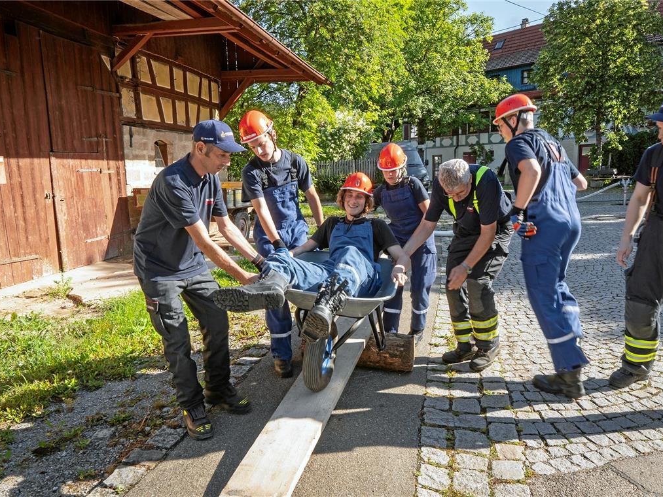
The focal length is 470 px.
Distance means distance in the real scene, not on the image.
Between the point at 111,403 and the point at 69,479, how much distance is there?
821mm

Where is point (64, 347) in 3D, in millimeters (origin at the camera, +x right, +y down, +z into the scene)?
(-2257, 838, 3939)

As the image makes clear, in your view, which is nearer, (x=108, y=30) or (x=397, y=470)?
(x=397, y=470)

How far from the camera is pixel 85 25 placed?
694 cm

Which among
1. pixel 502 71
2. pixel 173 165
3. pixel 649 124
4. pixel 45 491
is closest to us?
pixel 45 491

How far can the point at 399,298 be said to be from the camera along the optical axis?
3.93m

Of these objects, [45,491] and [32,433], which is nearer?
[45,491]

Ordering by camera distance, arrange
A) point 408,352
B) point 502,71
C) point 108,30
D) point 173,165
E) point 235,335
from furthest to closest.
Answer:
point 502,71 → point 108,30 → point 235,335 → point 408,352 → point 173,165

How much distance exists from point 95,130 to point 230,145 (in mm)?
5754

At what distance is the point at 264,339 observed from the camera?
4384mm

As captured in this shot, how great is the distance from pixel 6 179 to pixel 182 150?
179 inches

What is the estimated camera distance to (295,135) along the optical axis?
482 inches

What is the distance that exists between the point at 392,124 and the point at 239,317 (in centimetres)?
2692

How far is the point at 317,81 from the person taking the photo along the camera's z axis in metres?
10.7

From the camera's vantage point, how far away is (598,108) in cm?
2090

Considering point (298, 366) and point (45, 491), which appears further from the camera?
point (298, 366)

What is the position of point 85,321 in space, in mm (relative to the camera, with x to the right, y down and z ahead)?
(-2446, 725, 4634)

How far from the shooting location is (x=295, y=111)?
12742mm

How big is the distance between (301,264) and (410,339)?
1.13 m

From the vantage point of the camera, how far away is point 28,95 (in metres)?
6.11

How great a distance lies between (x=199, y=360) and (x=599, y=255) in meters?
6.77

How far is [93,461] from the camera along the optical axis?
2.53 meters

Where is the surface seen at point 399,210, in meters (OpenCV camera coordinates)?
(0.57, -0.31, 3.93)
